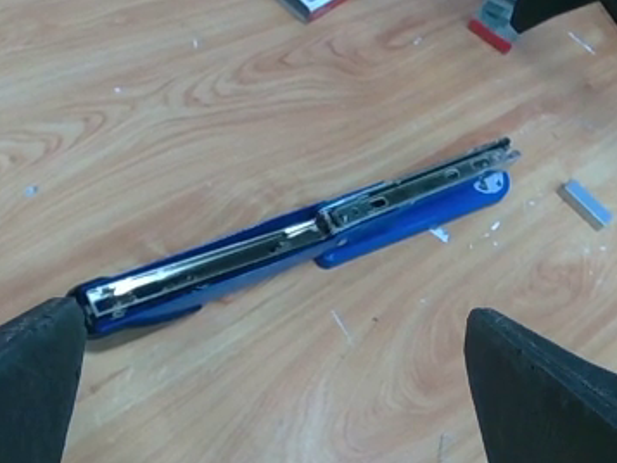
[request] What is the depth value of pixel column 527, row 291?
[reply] I'd estimate 41.2 cm.
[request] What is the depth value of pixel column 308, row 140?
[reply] I'd estimate 41.3 cm.
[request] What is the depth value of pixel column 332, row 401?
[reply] I'd estimate 33.6 cm.
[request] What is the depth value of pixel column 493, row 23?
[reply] I'd estimate 51.3 cm.
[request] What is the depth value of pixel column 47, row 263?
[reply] I'd estimate 32.2 cm.
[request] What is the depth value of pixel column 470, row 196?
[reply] I'd estimate 42.1 cm.
